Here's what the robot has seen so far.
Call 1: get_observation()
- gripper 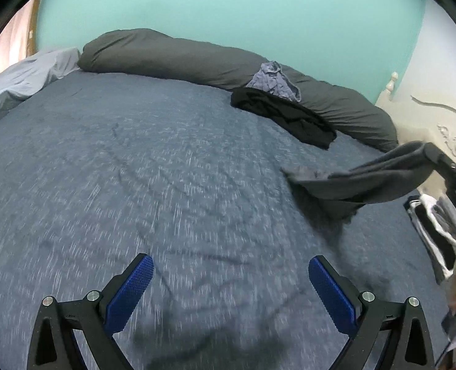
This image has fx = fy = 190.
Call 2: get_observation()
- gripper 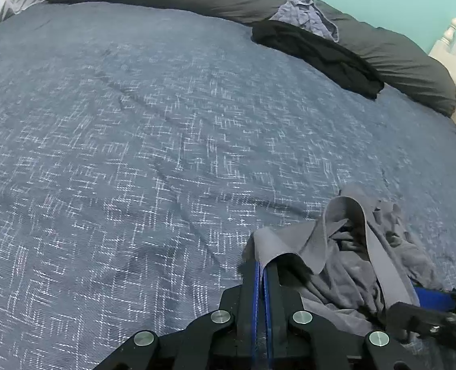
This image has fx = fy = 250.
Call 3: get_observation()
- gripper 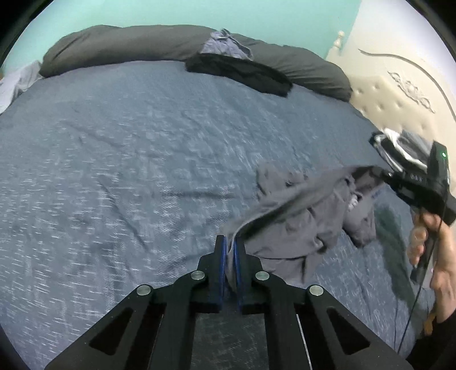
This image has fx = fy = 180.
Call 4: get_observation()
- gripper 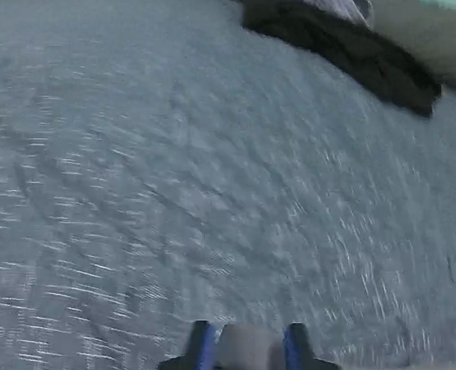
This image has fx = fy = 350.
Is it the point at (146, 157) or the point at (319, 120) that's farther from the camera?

point at (319, 120)

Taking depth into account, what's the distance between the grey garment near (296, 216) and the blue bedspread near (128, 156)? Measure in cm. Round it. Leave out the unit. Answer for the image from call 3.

21

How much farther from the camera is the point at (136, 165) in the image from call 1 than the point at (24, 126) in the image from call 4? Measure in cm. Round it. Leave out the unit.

6

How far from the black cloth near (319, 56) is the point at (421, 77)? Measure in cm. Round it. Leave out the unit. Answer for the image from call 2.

57

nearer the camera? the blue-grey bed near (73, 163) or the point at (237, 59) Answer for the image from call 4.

blue-grey bed near (73, 163)

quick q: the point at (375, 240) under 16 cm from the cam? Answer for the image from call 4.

Nope.

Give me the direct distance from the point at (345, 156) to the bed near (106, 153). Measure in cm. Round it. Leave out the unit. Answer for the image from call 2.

29

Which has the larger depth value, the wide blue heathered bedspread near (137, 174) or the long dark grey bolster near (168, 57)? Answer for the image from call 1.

long dark grey bolster

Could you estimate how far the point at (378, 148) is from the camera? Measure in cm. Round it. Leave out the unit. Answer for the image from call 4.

41

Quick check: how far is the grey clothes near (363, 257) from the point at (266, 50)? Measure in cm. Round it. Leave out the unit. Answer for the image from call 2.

55

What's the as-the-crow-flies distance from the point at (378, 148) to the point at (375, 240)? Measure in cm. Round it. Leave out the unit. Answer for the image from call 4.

17

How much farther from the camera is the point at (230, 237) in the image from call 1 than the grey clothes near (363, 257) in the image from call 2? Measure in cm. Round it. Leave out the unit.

8

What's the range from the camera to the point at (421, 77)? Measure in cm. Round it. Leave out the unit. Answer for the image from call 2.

73

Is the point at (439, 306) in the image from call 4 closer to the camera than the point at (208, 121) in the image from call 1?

Yep.

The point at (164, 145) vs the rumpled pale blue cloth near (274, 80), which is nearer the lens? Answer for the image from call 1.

point at (164, 145)

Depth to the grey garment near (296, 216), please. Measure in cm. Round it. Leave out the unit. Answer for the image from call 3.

18

